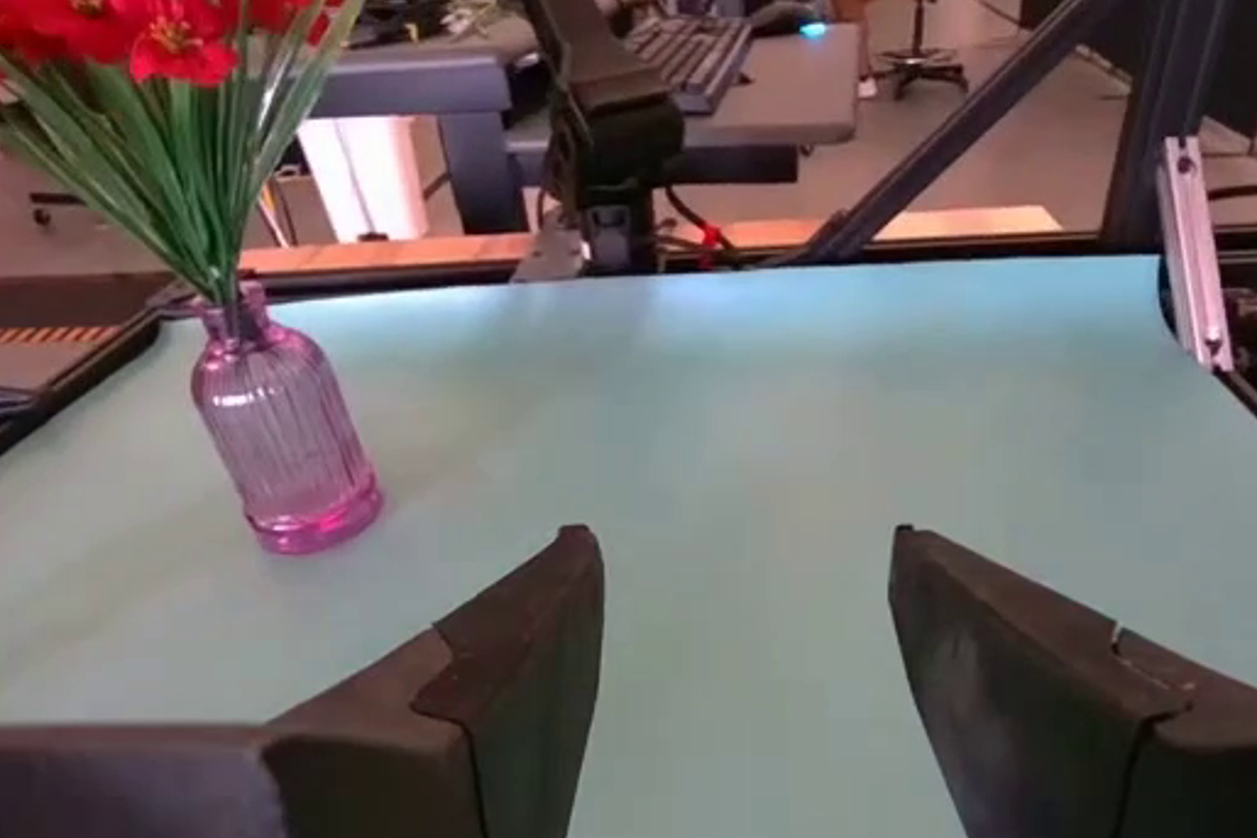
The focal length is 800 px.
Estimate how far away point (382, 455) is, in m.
0.46
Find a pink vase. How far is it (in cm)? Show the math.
Position in the image: (262, 382)
Endpoints: (229, 308), (333, 542)
Size in pixels = √((333 - 229)² + (542 - 308)²) = 256 px
Actual size ≈ 12.3 cm
Depth = focal length × actual size / size in pixels = 800 × 12.3 / 256 = 38.4 cm
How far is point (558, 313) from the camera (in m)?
0.59
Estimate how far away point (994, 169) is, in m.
3.09
